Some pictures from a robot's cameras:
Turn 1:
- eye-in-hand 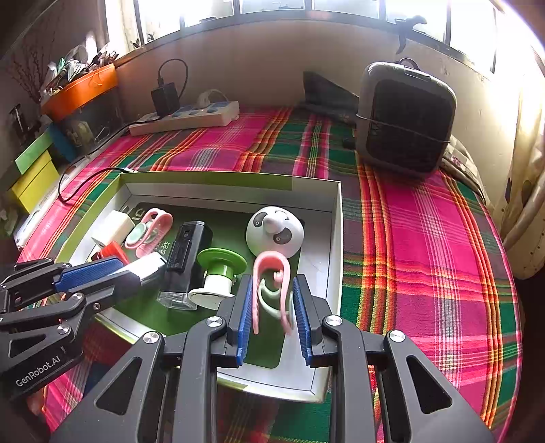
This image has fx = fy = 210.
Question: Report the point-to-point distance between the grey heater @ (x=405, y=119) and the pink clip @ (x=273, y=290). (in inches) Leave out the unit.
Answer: 8.4

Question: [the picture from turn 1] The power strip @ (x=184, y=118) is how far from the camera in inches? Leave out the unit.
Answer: 12.9

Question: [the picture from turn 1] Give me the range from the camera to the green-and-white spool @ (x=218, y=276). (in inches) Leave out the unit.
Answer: 4.9

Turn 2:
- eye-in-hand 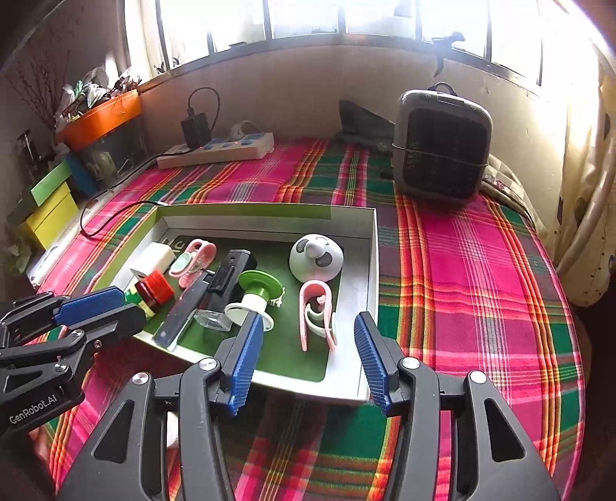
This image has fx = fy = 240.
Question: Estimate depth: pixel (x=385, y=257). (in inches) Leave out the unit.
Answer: 8.1

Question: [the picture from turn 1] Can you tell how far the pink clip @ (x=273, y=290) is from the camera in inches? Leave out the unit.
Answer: 5.0

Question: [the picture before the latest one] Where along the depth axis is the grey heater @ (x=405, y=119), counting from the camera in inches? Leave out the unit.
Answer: 6.6

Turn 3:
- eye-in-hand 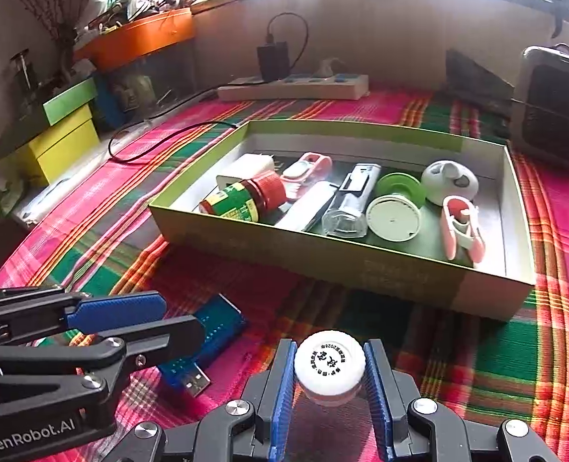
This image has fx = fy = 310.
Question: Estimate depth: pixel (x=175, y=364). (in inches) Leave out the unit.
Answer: 5.3

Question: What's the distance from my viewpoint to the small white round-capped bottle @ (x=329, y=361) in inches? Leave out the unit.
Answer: 4.0

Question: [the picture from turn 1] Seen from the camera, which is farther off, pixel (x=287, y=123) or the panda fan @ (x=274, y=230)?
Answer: pixel (x=287, y=123)

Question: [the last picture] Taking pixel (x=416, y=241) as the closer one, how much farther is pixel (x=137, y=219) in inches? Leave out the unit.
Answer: 3.3

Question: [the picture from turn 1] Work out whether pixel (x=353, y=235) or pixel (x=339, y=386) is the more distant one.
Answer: pixel (x=353, y=235)

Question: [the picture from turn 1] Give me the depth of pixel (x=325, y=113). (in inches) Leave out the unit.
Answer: 13.2

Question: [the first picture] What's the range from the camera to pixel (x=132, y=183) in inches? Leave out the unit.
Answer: 8.1

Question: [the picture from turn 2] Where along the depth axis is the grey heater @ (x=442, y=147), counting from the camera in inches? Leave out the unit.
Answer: 8.1

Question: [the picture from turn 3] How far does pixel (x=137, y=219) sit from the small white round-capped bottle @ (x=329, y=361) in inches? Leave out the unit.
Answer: 9.2

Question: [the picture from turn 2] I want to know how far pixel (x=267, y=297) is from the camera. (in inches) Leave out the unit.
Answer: 6.3

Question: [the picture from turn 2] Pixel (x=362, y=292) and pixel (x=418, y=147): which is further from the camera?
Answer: pixel (x=418, y=147)

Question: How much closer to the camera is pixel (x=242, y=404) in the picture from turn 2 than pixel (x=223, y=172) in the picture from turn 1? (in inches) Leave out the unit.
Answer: 3.9

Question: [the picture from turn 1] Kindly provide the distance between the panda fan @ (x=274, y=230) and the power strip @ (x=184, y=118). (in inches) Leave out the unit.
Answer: 12.7

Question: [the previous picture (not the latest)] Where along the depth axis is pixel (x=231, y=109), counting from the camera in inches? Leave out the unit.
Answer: 16.5

